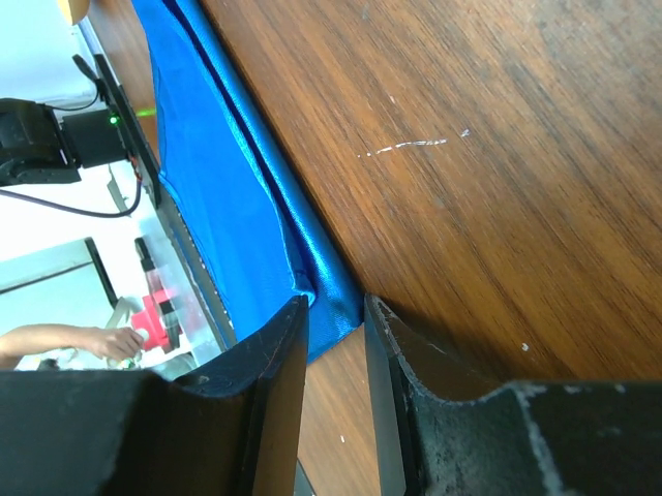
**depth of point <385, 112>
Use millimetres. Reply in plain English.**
Point <385, 112> has a depth from the camera of 109 mm.

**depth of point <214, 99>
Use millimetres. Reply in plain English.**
Point <214, 99> has a depth from the camera of 207 mm.

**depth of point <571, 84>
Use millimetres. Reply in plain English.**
Point <571, 84> has a depth from the camera of 68 mm.

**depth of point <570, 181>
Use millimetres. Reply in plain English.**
Point <570, 181> has a depth from the camera of 74 mm.

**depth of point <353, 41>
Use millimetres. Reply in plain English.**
Point <353, 41> has a depth from the camera of 110 mm.

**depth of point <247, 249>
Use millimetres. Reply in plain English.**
Point <247, 249> has a depth from the camera of 255 mm.

